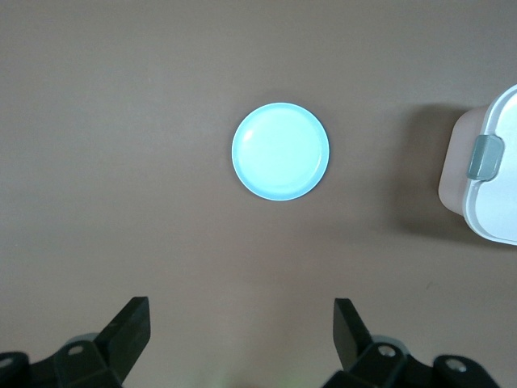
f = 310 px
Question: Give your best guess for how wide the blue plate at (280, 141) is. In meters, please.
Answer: 0.186 m

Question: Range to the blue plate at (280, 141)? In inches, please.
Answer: 23.9 in

